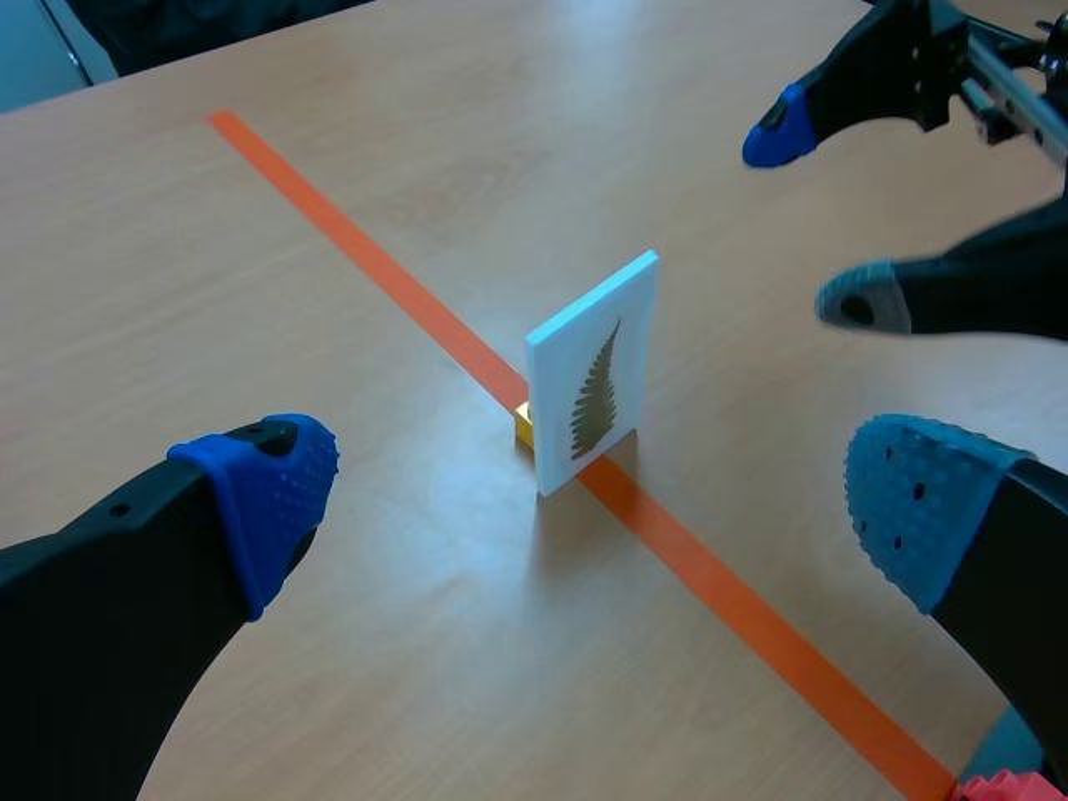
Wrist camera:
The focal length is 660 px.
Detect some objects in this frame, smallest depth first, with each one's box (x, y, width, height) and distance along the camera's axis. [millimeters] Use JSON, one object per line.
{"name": "white rectangular card", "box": [526, 252, 133, 244], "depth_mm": 260}
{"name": "yellow block", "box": [514, 402, 20, 49], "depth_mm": 310}

